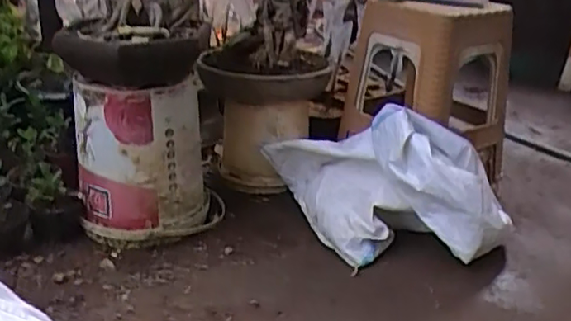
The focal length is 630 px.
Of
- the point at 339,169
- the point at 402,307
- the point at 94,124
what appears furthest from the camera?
the point at 339,169

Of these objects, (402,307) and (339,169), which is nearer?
(402,307)

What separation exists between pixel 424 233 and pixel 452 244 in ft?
0.357

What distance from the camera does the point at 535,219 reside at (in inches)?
64.09

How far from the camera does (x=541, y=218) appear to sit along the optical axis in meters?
1.634

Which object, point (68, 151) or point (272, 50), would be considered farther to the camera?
point (272, 50)

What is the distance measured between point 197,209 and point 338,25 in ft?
3.016

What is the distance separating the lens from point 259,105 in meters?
1.868

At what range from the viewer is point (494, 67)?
1.521m

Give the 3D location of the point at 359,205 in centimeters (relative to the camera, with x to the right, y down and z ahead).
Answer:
(18.2, 10.9, 153.1)

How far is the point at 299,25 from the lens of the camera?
7.414 ft

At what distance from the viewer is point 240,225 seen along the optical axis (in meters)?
1.723

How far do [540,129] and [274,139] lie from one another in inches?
41.71

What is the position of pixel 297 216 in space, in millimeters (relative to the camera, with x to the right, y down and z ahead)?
(34, 154, 1710)

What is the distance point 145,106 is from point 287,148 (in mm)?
458

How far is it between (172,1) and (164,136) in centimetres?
37.4

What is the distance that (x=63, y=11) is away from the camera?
2.336 meters

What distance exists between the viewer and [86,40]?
1.461 meters

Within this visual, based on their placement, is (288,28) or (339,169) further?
(288,28)

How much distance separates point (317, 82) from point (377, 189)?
18.58 inches

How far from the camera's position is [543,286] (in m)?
1.351

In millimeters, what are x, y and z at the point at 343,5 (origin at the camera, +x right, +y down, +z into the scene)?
(192, -516, 2083)

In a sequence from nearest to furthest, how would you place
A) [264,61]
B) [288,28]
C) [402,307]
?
1. [402,307]
2. [264,61]
3. [288,28]
